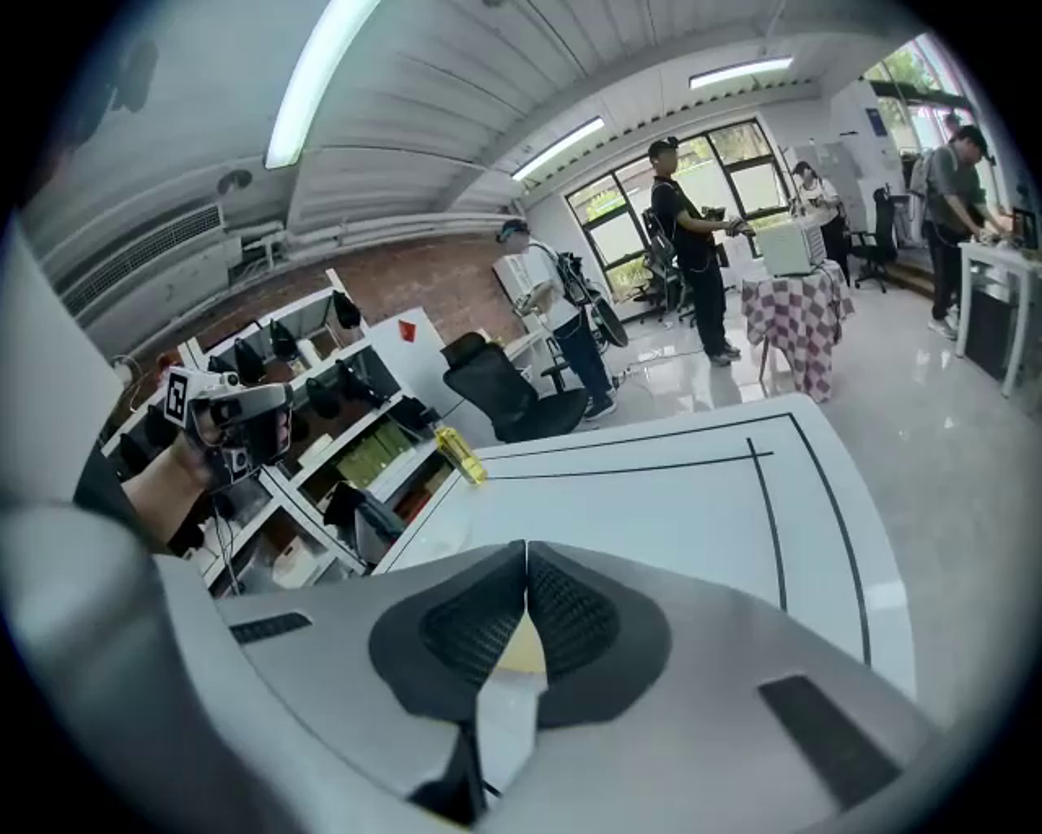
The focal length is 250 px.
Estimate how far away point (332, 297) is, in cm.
141.8
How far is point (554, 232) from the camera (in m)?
4.155
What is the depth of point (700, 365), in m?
2.064
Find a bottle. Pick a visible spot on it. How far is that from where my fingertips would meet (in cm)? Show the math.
Where the fingertips would meet: pixel (506, 536), depth ≈ 10.7 cm
Bottle: pixel (453, 447), depth ≈ 56.4 cm
Forward = object depth - fingertip depth = 56.4 - 10.7 = 45.7 cm
Right of the fingertips ≈ -15.2 cm
Down from the fingertips ≈ 0.9 cm
Distance = sqrt(forward^2 + right^2 + down^2) = sqrt(45.7^2 + (-15.2)^2 + 0.9^2) = 48.2 cm
